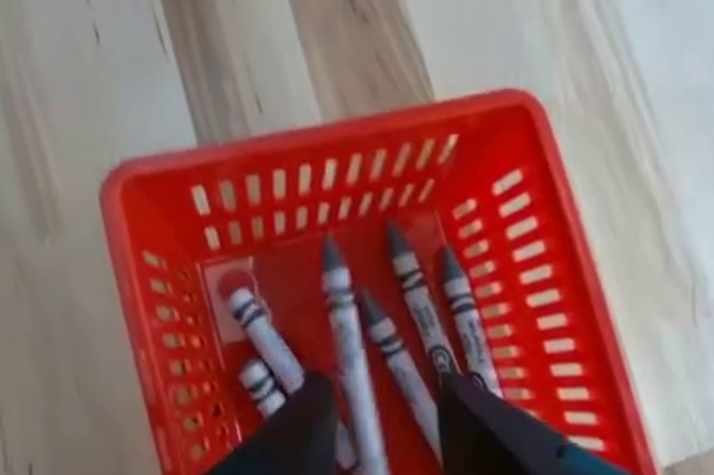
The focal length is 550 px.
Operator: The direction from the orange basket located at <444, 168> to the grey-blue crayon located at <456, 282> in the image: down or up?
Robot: down
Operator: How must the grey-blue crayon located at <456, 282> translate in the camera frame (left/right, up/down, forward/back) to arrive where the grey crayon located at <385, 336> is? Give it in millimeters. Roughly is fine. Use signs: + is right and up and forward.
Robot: [-24, -18, -5]
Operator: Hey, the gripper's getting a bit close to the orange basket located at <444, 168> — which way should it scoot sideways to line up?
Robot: right
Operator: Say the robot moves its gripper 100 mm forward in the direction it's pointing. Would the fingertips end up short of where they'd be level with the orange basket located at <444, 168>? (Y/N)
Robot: N
